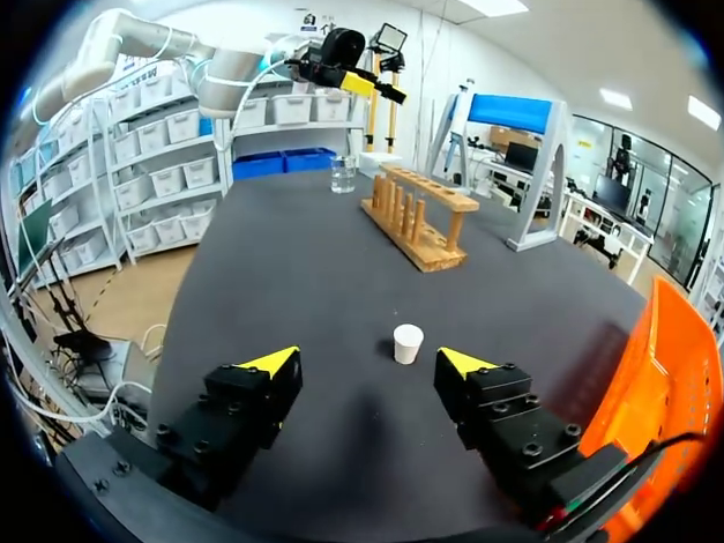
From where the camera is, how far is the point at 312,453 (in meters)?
0.117

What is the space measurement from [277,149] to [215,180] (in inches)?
29.17

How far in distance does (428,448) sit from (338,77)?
0.391 m

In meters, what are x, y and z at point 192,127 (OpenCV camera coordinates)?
(-1.295, -1.065, 1.260)

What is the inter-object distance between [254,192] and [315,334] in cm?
52.4

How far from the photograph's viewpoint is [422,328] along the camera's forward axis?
8.21 inches

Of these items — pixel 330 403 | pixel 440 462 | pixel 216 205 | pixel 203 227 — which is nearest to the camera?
pixel 440 462

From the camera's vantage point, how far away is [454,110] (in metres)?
0.449

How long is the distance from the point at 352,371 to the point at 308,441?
0.064 metres

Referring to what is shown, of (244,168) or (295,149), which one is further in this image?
(295,149)

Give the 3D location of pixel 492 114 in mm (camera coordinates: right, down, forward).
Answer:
(254, -306, 354)

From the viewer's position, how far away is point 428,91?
2229 mm

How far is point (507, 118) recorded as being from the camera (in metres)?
0.325

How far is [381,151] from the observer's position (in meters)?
2.450

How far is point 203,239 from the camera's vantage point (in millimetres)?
349

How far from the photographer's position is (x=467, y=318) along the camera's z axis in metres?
0.218

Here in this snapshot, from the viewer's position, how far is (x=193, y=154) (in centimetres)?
172.2

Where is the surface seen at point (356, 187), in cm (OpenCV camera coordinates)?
(-1.6, -21.5, 60.0)

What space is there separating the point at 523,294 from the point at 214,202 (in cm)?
229.4

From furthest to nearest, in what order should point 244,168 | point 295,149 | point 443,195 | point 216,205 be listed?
point 295,149
point 216,205
point 244,168
point 443,195

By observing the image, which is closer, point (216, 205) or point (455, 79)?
point (216, 205)

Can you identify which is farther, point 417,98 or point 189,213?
point 417,98

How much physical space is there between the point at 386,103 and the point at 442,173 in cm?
118.9
